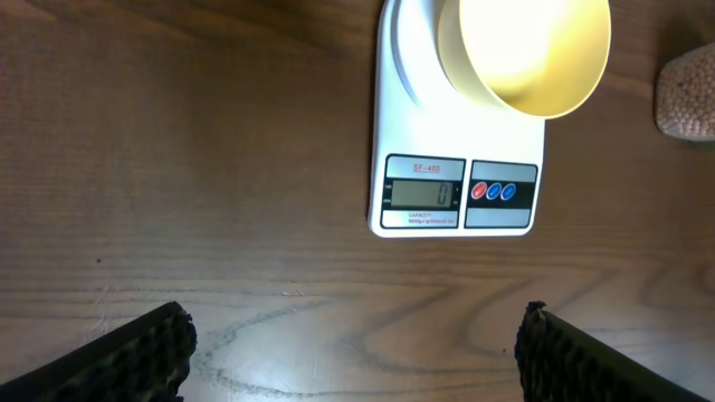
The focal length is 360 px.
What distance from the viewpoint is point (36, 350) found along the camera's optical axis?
213 millimetres

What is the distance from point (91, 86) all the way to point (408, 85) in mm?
199

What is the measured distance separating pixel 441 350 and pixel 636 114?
1.039ft

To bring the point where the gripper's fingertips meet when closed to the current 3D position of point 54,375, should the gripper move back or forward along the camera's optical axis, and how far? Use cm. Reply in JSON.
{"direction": "back", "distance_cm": 3.6}

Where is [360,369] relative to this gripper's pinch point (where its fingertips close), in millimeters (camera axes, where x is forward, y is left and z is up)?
(189, -1, -98)

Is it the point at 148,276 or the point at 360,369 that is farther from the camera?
the point at 360,369

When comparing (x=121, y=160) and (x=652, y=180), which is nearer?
(x=121, y=160)

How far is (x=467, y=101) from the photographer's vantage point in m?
0.255

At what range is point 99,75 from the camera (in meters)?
0.217

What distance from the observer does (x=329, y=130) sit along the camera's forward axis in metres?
0.267

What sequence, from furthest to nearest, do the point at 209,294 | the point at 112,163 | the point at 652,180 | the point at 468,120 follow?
1. the point at 652,180
2. the point at 468,120
3. the point at 209,294
4. the point at 112,163

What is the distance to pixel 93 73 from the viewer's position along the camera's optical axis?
216 mm

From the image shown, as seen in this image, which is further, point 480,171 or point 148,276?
point 480,171

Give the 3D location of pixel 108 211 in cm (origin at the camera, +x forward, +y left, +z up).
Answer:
(22.2, 15.6, -0.6)

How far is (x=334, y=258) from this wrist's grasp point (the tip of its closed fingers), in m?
0.179

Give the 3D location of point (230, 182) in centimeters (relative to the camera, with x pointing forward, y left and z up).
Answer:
(24.6, 8.8, 1.3)

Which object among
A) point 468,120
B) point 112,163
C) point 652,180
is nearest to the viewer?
point 112,163

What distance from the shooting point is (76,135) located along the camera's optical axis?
215 mm

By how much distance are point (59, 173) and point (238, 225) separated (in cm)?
10.6

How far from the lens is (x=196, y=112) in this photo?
236mm

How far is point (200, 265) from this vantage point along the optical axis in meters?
0.242

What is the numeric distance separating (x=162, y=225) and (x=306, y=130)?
0.376ft

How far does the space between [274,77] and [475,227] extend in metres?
0.193

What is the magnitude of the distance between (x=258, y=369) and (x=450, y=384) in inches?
6.54

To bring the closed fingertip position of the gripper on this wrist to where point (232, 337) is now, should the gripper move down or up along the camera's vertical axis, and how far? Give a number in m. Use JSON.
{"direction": "down", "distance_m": 0.061}

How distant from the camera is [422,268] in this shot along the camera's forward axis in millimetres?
299

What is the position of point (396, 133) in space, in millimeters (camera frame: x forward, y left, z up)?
(260, -25, 49)
